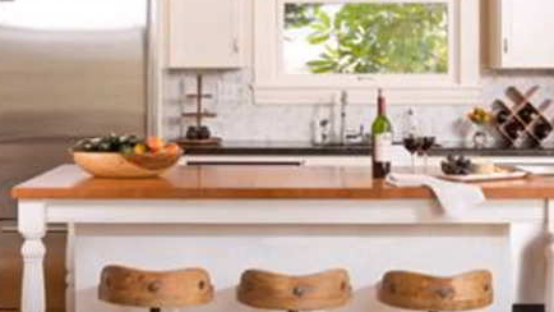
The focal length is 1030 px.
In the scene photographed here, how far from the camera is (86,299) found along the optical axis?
12.3ft

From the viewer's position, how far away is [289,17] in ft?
21.5

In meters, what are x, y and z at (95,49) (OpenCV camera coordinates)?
(-1.03, -0.60, 5.82)

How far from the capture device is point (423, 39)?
6575 mm

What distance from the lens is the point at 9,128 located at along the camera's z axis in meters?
5.83

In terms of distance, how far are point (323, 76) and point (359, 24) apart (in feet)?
1.31

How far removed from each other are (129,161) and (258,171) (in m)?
0.58

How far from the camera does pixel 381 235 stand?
12.2ft

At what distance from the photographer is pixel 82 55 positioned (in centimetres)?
582

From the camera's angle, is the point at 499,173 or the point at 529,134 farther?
the point at 529,134

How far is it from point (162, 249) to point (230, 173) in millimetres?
457

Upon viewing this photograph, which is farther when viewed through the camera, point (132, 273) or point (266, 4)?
point (266, 4)

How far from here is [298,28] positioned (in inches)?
258

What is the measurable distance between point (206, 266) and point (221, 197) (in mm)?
358

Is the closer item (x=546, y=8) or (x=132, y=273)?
(x=132, y=273)

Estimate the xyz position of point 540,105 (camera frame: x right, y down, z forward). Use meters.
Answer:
(1.65, -0.32, 6.53)

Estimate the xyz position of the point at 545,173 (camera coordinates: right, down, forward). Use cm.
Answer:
(152, 10, 588)

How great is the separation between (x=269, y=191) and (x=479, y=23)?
11.2 feet

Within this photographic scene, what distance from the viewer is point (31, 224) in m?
3.48

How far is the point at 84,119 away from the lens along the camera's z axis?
230 inches

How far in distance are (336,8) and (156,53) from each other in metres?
1.34
